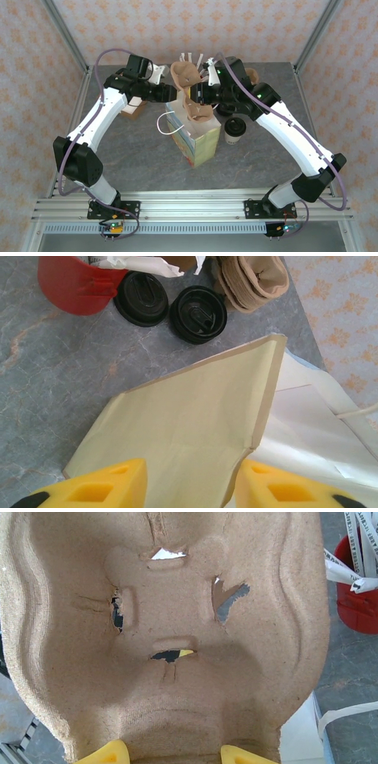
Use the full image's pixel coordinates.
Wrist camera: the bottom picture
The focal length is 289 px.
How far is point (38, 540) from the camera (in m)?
0.094
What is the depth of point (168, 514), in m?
0.108
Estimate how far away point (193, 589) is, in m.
0.124
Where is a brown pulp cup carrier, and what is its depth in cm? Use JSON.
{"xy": [162, 624], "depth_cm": 12.2}
